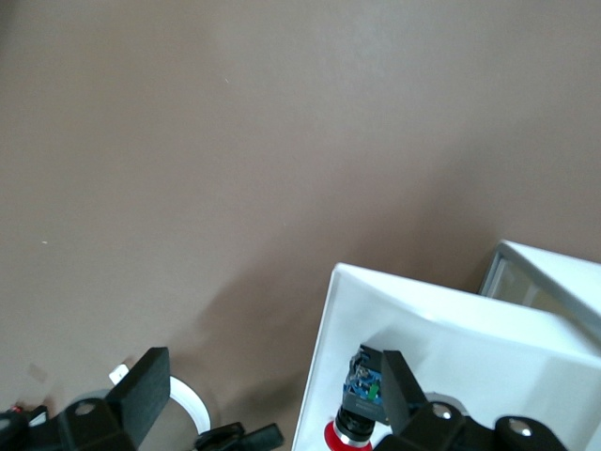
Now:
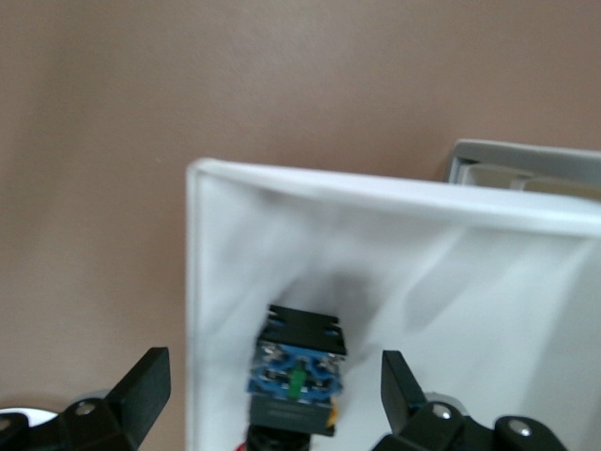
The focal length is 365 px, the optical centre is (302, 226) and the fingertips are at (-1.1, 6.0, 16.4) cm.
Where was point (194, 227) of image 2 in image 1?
[333, 300]
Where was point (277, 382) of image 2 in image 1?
[362, 389]
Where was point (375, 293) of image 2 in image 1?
[426, 350]
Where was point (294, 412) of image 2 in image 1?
[369, 407]
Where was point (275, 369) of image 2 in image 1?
[362, 382]
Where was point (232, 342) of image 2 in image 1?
[340, 362]
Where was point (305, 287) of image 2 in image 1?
[383, 338]
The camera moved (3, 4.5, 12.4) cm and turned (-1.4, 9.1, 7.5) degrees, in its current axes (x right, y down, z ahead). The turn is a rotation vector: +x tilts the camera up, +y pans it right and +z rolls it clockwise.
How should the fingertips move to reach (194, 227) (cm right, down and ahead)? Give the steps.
Match in image 1: (333, 300)
Lens distortion: small
Without the rotation = (333, 300) rotated by (1.4, -9.1, -7.5) degrees = (284, 290)
Parallax in x = 284 - 194 = 90 px
Pixels from centre = 284 - 302 = -18 px
Depth = (focal length * move right - pixels from centre * move ahead) / parallax = (365 * 3 - (-18) * 12.4) / 90 = (1095 - (-223.2)) / 90 = 1318.2 / 90 = 14.6 cm
Right of the camera = (x - centre x) * depth / focal length = (194 - 302) * 14.6 / 365 = -4.3 cm
Down from the camera = (y - centre y) * depth / focal length = (227 - 226) * 14.6 / 365 = 0.0 cm
Offset = (right, down, depth) - fingertips = (-4.3, 0.0, 14.6) - (-1.1, 6.0, 16.4) = (-3.2, -6.0, -1.8) cm
Is that point where the fingertips would close? no
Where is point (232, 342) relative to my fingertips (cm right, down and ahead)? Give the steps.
Match in image 1: (340, 362)
Lens distortion: small
Without the rotation = (340, 362) rotated by (1.4, -9.1, -7.5) degrees = (299, 349)
Parallax in x = 299 - 232 = 67 px
Pixels from centre = 299 - 302 = -3 px
Depth = (focal length * move right - pixels from centre * move ahead) / parallax = (365 * 3 - (-3) * 12.4) / 67 = (1095 - (-37.2)) / 67 = 1132.2 / 67 = 16.9 cm
Right of the camera = (x - centre x) * depth / focal length = (232 - 302) * 16.9 / 365 = -3.2 cm
Down from the camera = (y - centre y) * depth / focal length = (342 - 226) * 16.9 / 365 = 5.4 cm
Offset = (right, down, depth) - fingertips = (-3.2, 5.4, 16.9) - (-1.1, 6.0, 16.4) = (-2.1, -0.6, 0.5) cm
Is that point where the fingertips would close? maybe
